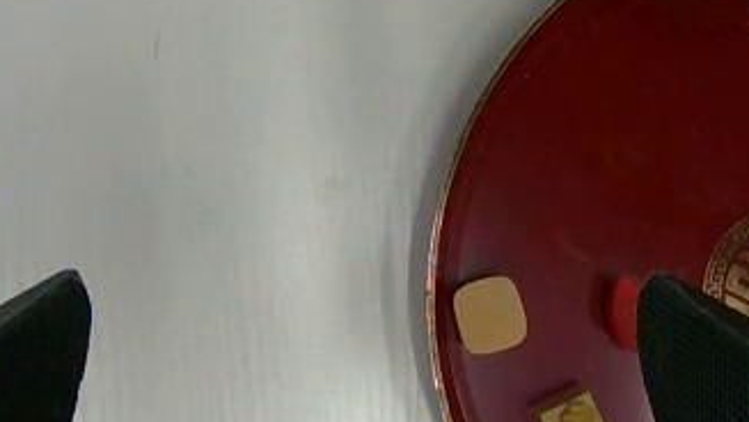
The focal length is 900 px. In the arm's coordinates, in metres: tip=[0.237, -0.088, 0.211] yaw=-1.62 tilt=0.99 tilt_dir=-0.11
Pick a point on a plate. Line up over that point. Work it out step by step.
Plate: at (564, 166)
Where the gripper would land: (313, 295)
Error right in the image ≈ 0.098 m
Error up in the image ≈ 0.050 m
Image right, in the arm's axes = (cos(yaw), sin(yaw)) = (cos(-1.62), sin(-1.62)) = (-0.049, -0.999)
Image up, in the arm's axes = (-sin(yaw), cos(yaw)) = (0.999, -0.049)
Move = error right × image right + error up × image up = 0.098 × (-0.049, -0.999) + 0.050 × (0.999, -0.049) = (0.045, -0.100) m
New position = tip + move = (0.237, -0.088) + (0.045, -0.100) = (0.282, -0.188) m
Distance to move = √(0.045² + (-0.100)²) = 0.110 m
Lined up to begin with (within 0.02 m)? 0.110 ≥ 0.02, so no
